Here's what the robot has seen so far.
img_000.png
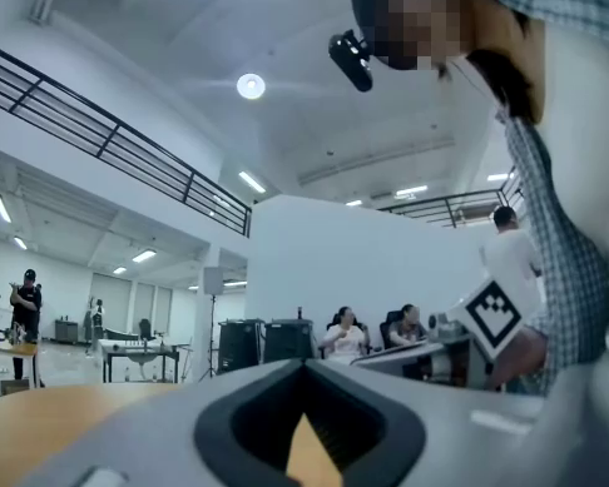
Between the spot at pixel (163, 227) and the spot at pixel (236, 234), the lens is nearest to the spot at pixel (163, 227).
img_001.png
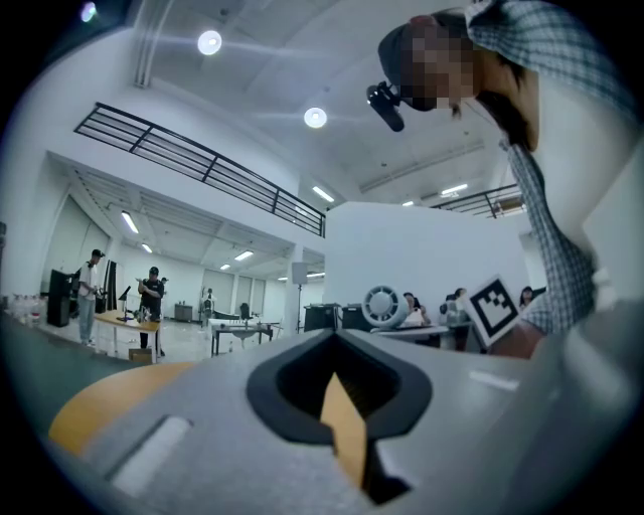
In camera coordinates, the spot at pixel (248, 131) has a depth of 8.4 feet.
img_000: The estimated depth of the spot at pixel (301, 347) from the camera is 6.0 feet.
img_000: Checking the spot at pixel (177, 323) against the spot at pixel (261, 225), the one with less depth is the spot at pixel (261, 225).
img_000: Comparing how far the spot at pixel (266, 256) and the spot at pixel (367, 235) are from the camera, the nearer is the spot at pixel (367, 235).
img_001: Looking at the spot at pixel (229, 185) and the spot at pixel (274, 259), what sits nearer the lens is the spot at pixel (229, 185).
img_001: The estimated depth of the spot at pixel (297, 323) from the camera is 8.3 feet.
